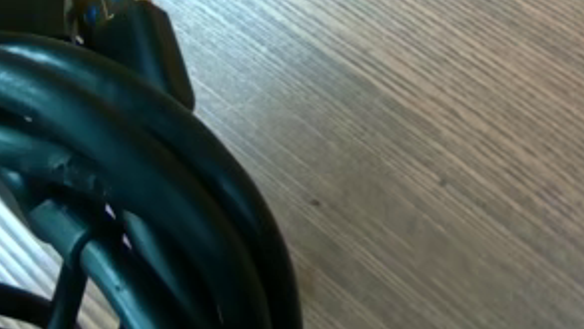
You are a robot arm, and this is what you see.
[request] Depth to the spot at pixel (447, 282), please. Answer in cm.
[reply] 27.7 centimetres
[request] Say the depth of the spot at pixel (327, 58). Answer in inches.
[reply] 11.5 inches
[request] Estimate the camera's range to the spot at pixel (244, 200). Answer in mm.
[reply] 87 millimetres
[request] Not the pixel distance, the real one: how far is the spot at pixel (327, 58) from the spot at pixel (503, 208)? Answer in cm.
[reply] 9.8 centimetres
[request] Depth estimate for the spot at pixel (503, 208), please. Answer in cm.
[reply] 27.2 centimetres
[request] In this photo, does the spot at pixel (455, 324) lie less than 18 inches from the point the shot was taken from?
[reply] yep
